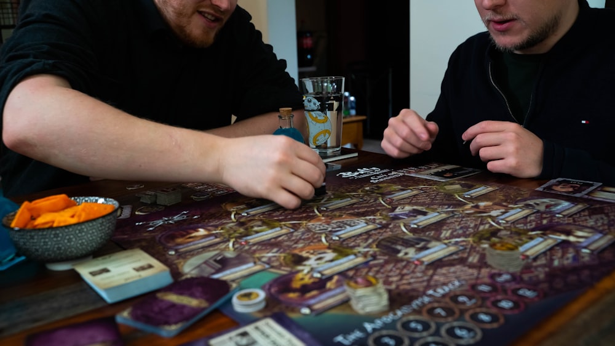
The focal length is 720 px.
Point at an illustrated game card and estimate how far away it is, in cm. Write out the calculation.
Position in the image: (177, 305)
Edge pixels: (120, 322), (236, 285)
Span in the image = sqrt((236 - 120)^2 + (322 - 285)^2) = 122 px
Actual span ≈ 8.4 cm
Distance = focal length * actual span / span in the image = 720 * 8.4 / 122 = 49.6 cm
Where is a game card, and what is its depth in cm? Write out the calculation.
Position in the image: (262, 334)
Edge pixels: (182, 345), (320, 343)
Span in the image = sqrt((320 - 182)^2 + (345 - 343)^2) = 138 px
Actual span ≈ 8.9 cm
Distance = focal length * actual span / span in the image = 720 * 8.9 / 138 = 46.4 cm
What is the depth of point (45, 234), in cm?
57.8
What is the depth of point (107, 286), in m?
0.525
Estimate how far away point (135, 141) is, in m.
0.749
